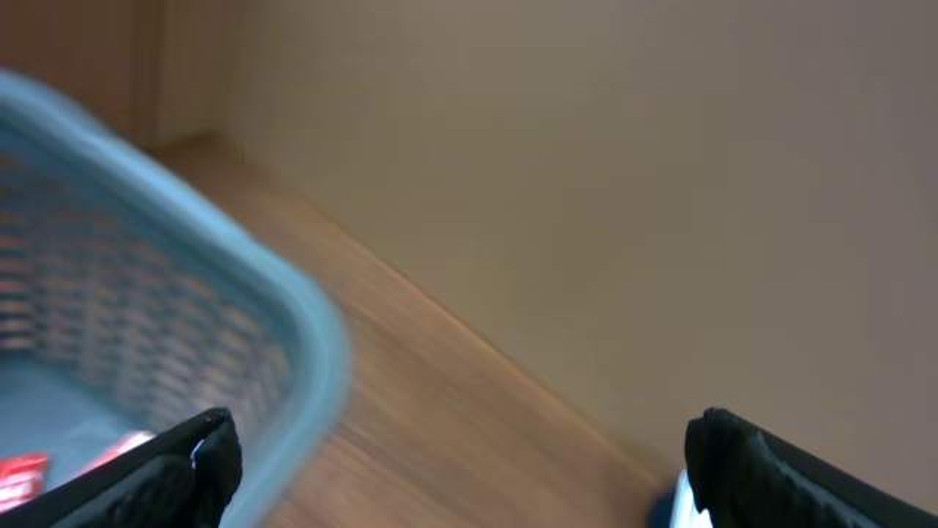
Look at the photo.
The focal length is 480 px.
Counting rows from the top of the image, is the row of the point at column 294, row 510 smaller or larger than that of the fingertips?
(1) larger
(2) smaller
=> 1
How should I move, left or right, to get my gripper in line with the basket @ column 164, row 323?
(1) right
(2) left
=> 2
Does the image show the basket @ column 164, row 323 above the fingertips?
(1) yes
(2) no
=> 1
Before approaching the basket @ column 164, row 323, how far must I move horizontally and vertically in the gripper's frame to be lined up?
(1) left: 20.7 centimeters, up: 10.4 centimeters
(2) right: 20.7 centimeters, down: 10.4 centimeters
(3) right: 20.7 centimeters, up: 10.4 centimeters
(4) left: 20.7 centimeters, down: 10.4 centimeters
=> 4
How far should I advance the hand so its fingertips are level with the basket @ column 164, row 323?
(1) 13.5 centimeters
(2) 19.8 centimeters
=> 2
